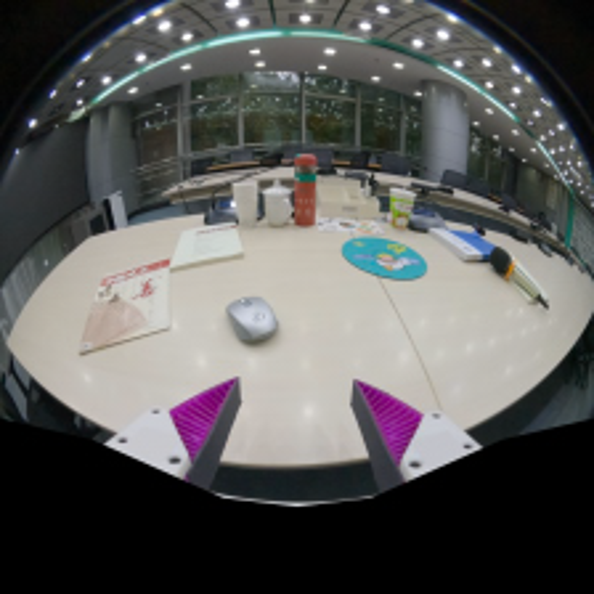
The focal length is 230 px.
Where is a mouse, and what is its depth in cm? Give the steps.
Location: (253, 319)
Opposite edges: (232, 328), (271, 312)
Span in the image = √((271 - 232)² + (328 - 312)²) = 42 px
True span ≈ 6.1 cm
Depth = focal length × true span / span in the image = 230 × 6.1 / 42 = 33.4 cm
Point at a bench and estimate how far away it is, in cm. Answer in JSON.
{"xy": [346, 332], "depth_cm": 33.6}
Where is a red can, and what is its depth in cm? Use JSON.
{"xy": [306, 192], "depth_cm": 62.9}
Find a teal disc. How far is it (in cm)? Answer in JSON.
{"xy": [385, 258], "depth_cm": 52.6}
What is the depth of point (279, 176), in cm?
172.4
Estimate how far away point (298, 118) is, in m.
4.06
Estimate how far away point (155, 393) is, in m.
0.24
